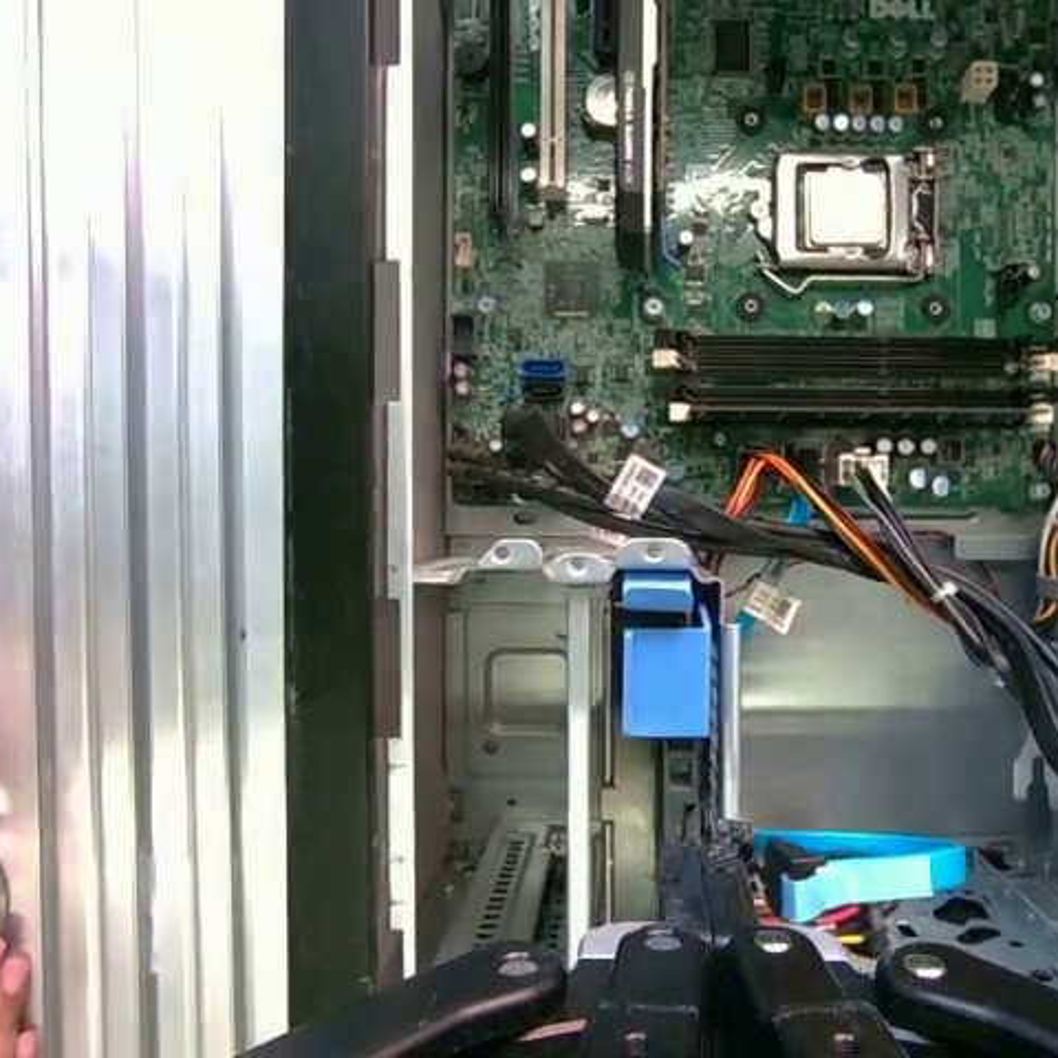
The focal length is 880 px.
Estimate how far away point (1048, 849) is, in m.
0.37
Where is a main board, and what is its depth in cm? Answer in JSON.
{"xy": [752, 221], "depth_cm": 34.9}
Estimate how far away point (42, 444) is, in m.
0.36
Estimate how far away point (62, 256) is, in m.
0.36
